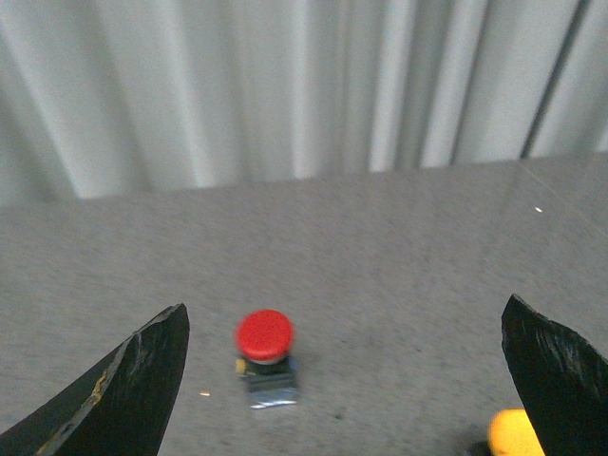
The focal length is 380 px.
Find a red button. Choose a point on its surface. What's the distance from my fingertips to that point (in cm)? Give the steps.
Where the fingertips would meet: pixel (342, 302), depth ≈ 10.2 cm
Red button: pixel (264, 332), depth ≈ 24.2 cm
Forward = object depth - fingertip depth = 24.2 - 10.2 = 14.0 cm
Right of the fingertips ≈ -3.5 cm
Down from the fingertips ≈ 4.5 cm
Straight-line distance = sqrt(forward^2 + right^2 + down^2) = sqrt(14.0^2 + (-3.5)^2 + 4.5^2) = 15.1 cm
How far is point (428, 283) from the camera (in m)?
0.38
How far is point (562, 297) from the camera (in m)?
0.36
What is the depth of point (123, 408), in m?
0.07
